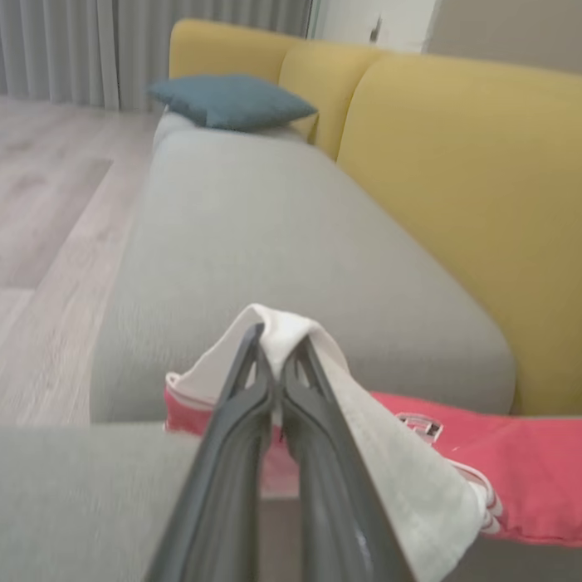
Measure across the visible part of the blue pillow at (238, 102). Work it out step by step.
True size ≈ 53.5 cm
Edges: (163, 102), (306, 102)
Size in pixels = 306 - 163 = 143 px
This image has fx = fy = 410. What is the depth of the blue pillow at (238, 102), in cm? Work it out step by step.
Distance from the camera = focal length × true size / size in pixels = 410 × 53.5 / 143 = 153.4 cm
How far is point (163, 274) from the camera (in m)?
0.543
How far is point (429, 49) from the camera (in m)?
1.455
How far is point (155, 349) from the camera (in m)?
0.450
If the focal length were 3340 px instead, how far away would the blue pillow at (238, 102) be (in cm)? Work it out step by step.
Distance from the camera = focal length × true size / size in pixels = 3340 × 53.5 / 143 = 1249.6 cm
